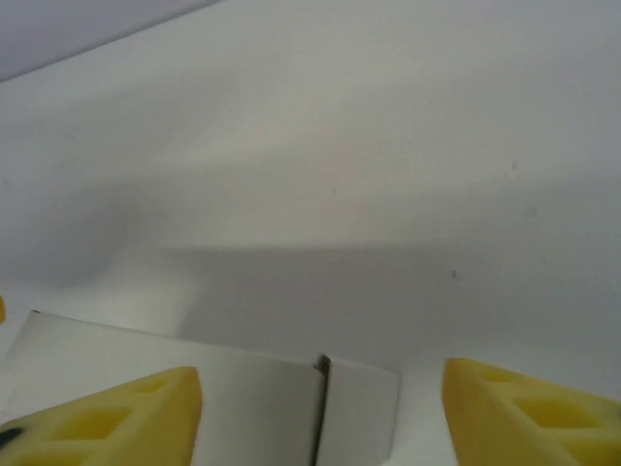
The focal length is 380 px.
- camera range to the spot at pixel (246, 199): 28.5 cm
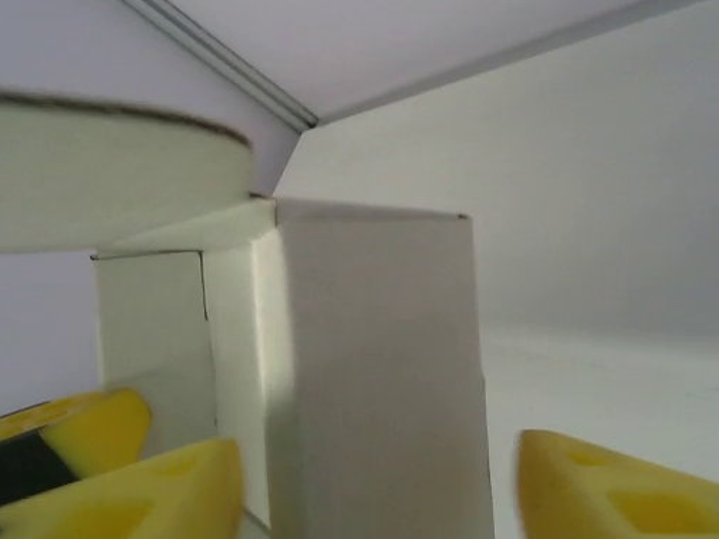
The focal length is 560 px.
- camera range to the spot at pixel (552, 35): 46.9 cm
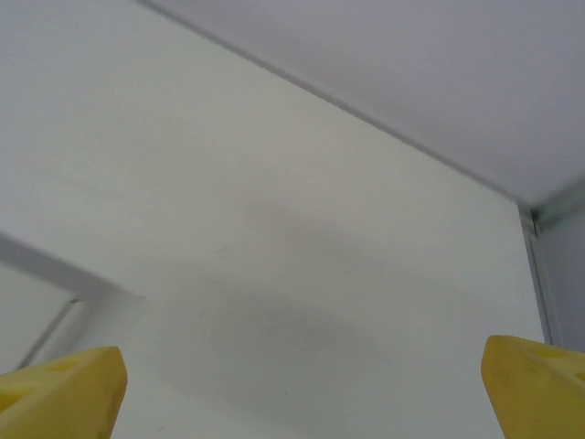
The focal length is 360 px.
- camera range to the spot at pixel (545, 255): 49.7 cm
